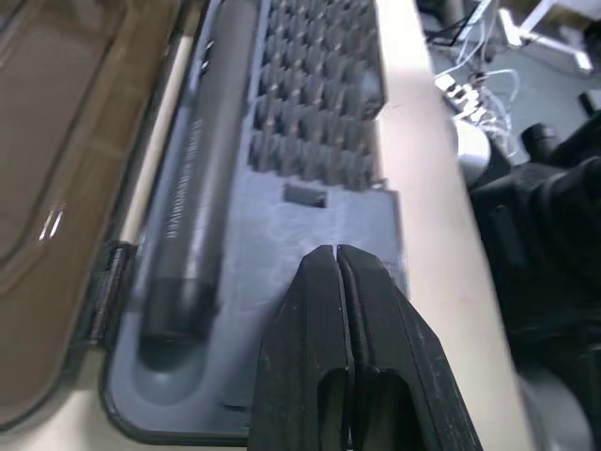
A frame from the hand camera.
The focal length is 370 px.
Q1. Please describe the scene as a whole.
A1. A black gripper hovers over an open tool case on a pale surface, with a long dark handle and rows of small bits inside. The case's brownish see-through lid lies open on the left. To the right, past the edge of the surface, there are white cables and dark equipment below.

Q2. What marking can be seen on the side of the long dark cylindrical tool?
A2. It has a line of pale lettering running along its length.

Q3. For my depth test, please say which of the spot at [218, 209] and the spot at [467, 155] is the farther object.
A3. Of the spot at [218, 209] and the spot at [467, 155], the camera is farther from the spot at [467, 155].

Q4. How far away from the viewer does the spot at [91, 246] sit?
A4. From the viewpoint of this photo, the spot at [91, 246] is 10.2cm away.

Q5. Depth comparison between the spot at [358, 107] and the spot at [31, 266]: which is farther?
A5. In terms of distance to the camera, between the spot at [358, 107] and the spot at [31, 266] the larger belongs to the spot at [358, 107].

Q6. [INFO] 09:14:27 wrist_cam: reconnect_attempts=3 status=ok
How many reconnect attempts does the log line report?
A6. 3 attempts

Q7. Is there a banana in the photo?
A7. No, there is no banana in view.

Q8. In three-dimensional space, how far apart are the spot at [467, 155] and the dark driver handle at [192, 187]?
A8. A string stretched from the spot at [467, 155] to the dark driver handle at [192, 187] would measure 31.7cm.

